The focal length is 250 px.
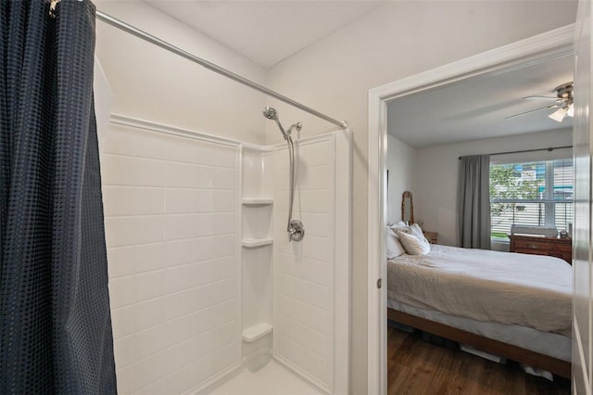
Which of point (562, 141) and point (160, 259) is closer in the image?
point (160, 259)

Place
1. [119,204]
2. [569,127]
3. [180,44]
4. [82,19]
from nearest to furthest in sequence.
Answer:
1. [82,19]
2. [119,204]
3. [180,44]
4. [569,127]

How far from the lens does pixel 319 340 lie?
154cm

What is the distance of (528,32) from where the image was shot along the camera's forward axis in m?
0.94

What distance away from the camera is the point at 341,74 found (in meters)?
1.49

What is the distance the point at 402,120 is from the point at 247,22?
2611 millimetres

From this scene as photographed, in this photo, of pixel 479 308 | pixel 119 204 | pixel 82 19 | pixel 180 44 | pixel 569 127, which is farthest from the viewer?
pixel 569 127

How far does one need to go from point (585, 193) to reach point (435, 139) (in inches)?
177

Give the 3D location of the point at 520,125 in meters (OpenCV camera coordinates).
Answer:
(3.31, -1.06, 3.74)

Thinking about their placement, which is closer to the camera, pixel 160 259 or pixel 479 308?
pixel 160 259

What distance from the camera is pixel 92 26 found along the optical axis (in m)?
0.62

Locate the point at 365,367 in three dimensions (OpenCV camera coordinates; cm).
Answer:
(38, 93, 138)

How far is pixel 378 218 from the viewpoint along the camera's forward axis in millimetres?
1339

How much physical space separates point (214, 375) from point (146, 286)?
74 centimetres

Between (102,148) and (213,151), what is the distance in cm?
55

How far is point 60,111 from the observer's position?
53 cm

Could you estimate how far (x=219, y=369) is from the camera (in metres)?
1.57

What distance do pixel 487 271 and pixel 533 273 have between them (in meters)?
0.39

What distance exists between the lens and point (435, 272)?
8.02 feet

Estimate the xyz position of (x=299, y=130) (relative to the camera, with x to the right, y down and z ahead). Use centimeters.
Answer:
(2, -45, 167)

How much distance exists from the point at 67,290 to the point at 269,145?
152cm

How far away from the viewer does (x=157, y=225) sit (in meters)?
1.33

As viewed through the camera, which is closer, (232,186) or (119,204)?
(119,204)
